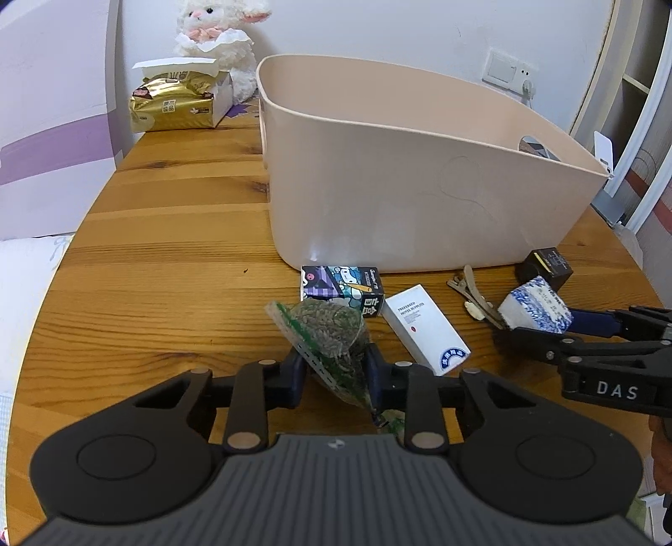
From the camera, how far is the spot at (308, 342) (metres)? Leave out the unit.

0.129

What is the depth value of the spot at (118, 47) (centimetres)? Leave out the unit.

37.6

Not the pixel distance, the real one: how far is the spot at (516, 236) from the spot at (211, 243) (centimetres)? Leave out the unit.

23.3

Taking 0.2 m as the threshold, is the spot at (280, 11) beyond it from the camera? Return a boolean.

True

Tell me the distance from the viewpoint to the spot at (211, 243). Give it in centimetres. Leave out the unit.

22.7

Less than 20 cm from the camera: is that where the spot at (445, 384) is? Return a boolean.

True

